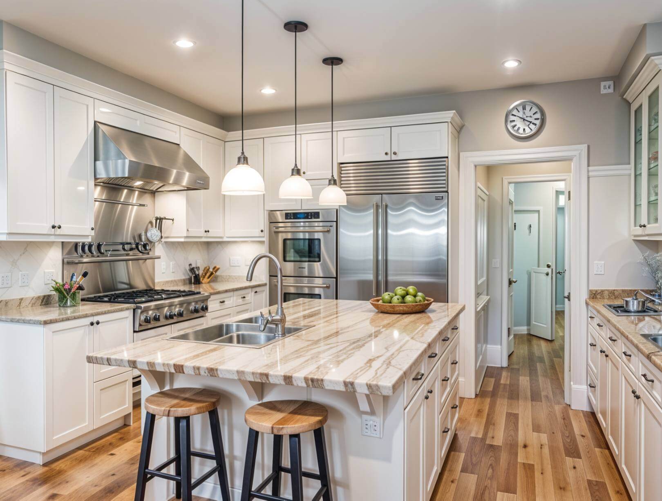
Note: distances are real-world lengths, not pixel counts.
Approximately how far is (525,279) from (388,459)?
19.8 ft

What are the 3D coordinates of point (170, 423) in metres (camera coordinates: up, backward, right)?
(-0.85, -2.35, -0.79)

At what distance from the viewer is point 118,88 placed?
3.93 m

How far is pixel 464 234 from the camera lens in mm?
4328

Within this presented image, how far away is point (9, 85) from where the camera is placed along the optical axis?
2.95 meters

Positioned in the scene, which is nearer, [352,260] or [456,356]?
[456,356]

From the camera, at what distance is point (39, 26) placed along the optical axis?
3098 mm

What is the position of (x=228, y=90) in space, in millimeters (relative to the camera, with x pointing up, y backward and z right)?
(1475, -4398, -940)

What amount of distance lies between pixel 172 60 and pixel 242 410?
2751 millimetres

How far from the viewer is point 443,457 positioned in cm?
284

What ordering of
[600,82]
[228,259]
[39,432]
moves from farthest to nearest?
1. [228,259]
2. [600,82]
3. [39,432]

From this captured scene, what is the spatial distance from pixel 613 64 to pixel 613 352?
2.29m

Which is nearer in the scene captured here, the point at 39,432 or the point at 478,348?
the point at 39,432

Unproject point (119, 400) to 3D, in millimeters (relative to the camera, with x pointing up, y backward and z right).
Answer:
(-1078, -3441, -1523)

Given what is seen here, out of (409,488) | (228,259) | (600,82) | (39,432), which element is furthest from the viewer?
(228,259)

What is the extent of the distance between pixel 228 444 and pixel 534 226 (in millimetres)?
6336

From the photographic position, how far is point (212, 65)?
3.79 meters

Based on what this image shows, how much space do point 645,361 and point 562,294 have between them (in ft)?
26.7

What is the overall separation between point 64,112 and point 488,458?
366 cm

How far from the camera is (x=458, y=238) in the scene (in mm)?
4336

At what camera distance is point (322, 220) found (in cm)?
462

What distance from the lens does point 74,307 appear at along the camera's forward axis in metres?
3.34
